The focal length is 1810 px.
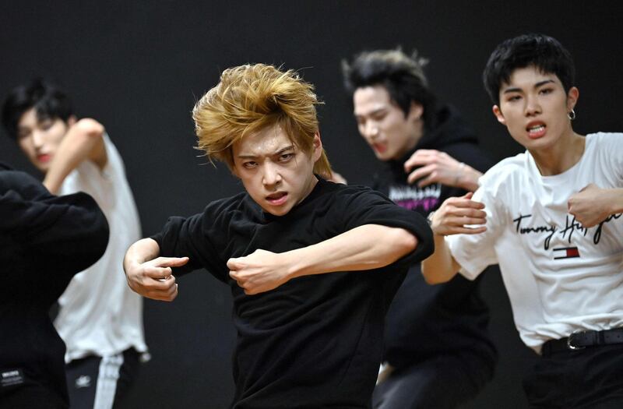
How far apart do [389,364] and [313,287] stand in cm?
237

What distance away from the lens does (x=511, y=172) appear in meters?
4.89

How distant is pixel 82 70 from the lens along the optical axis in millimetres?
8727

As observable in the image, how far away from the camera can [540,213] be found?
4.73m

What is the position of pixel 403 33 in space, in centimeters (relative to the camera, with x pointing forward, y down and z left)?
(823, -78, -42)

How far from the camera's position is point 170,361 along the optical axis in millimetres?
8461

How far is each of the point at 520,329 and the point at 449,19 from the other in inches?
134

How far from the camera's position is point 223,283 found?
8.49m

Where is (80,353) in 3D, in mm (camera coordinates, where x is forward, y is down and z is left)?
(6547, 539, 836)

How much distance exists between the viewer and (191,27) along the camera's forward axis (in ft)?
28.2

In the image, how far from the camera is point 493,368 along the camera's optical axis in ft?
20.4

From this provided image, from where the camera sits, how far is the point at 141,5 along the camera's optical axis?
866 cm

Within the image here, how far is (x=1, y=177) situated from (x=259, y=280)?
1.54 meters

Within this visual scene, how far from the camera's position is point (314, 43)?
845 cm

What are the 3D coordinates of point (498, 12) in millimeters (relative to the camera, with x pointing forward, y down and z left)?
(7926, -843, -821)

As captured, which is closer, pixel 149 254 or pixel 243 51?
pixel 149 254

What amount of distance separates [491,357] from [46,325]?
1.92 m

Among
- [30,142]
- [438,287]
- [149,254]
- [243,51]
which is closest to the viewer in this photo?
[149,254]

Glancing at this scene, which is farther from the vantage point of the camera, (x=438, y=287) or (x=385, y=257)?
(x=438, y=287)

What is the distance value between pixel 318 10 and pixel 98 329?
2.39 m

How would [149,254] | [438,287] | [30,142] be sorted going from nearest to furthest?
[149,254] → [438,287] → [30,142]

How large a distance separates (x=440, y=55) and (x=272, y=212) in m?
4.22

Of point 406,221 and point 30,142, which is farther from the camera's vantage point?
point 30,142
